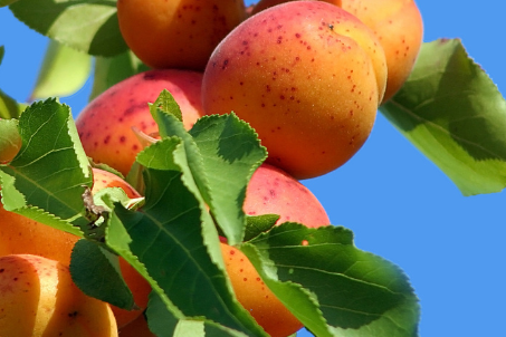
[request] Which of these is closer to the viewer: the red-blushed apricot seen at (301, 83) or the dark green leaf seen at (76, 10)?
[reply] The red-blushed apricot, it seems.
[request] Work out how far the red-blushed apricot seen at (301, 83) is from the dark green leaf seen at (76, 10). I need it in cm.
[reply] About 11.0 centimeters, straight-line.
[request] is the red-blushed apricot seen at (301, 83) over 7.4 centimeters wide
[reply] no
